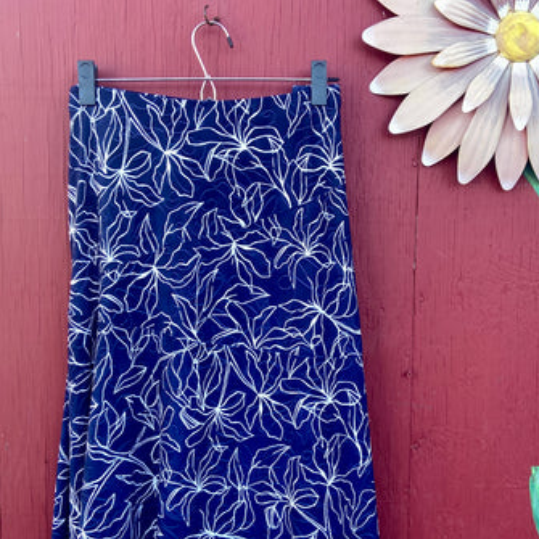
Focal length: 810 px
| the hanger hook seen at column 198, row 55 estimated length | 120 millimetres. |
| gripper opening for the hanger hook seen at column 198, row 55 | 52 millimetres. |
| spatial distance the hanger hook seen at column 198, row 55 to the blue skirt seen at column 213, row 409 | 457 millimetres. |
